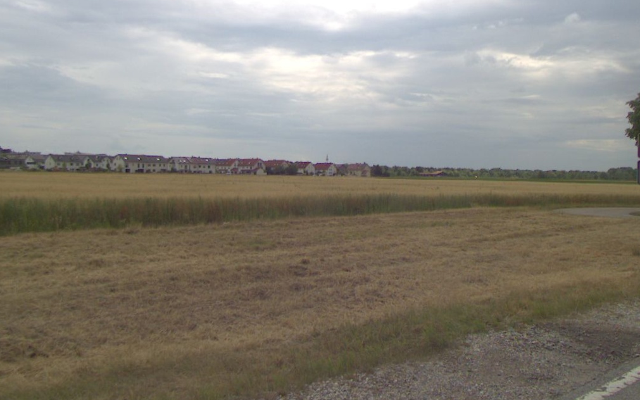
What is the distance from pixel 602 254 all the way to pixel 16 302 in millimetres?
12471

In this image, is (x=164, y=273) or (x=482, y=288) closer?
(x=482, y=288)

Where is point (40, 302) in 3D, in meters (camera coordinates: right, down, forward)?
(-3.54, 1.25, 7.92)

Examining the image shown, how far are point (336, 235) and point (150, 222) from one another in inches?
246

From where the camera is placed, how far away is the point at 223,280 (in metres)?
9.61

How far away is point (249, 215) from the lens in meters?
23.2

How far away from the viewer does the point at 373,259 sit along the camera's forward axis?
1257 centimetres

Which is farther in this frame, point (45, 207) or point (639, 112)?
point (639, 112)

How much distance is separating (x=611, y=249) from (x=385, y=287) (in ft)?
29.0

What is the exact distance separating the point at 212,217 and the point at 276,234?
18.0 feet

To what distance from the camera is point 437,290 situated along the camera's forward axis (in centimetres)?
945

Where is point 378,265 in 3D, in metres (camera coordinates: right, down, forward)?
(1.11, 1.20, 12.01)

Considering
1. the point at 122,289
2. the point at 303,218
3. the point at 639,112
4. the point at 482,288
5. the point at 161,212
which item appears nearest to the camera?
the point at 122,289

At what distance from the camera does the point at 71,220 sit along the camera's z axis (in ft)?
59.8

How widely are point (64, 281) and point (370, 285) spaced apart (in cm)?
461

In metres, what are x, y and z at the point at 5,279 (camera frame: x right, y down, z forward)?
(-4.94, 1.20, 9.82)

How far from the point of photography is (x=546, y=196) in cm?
4774

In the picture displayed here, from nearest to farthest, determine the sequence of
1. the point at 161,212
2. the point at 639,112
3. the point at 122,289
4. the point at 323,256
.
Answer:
1. the point at 122,289
2. the point at 323,256
3. the point at 161,212
4. the point at 639,112

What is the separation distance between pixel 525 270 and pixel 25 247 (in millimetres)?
9920

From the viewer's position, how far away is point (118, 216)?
1909 cm

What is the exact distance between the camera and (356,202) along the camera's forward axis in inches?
1167

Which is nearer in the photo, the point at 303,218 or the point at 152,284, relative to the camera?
the point at 152,284

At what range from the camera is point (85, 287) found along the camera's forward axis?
902 centimetres
